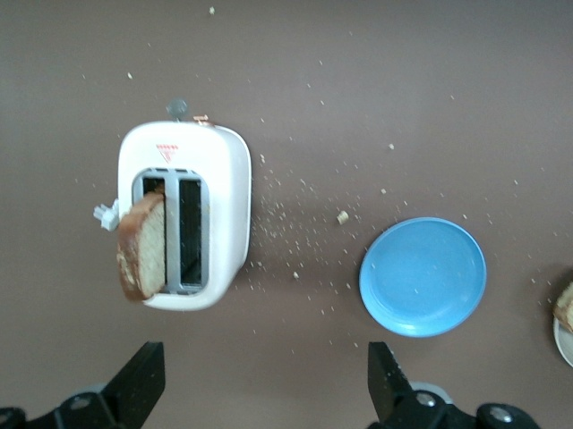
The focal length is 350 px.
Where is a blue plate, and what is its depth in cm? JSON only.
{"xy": [423, 270], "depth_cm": 55.8}
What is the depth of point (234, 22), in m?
0.500
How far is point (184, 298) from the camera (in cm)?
41.1
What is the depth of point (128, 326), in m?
0.601
